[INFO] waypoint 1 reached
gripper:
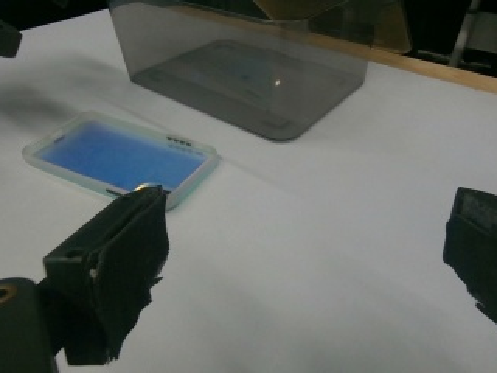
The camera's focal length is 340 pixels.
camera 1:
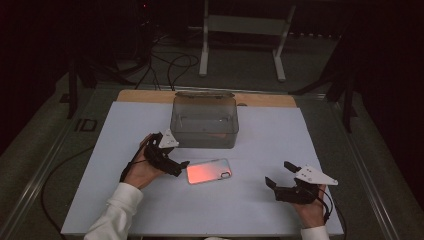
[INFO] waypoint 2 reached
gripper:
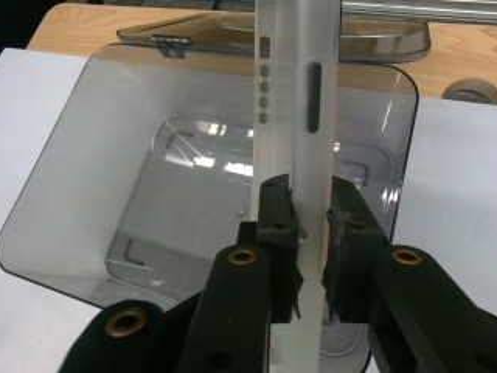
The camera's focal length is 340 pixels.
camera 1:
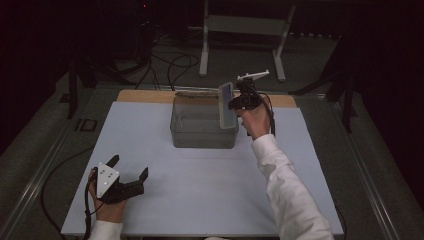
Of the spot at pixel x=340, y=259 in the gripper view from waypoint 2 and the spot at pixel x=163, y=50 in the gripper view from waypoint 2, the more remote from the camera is the spot at pixel x=163, y=50 in the gripper view from waypoint 2.
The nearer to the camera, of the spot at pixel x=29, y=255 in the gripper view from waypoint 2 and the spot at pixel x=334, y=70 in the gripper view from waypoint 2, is the spot at pixel x=334, y=70 in the gripper view from waypoint 2.
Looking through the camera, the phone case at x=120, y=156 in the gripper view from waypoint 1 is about 283 mm away.
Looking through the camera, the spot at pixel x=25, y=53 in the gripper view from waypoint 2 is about 443 mm away.
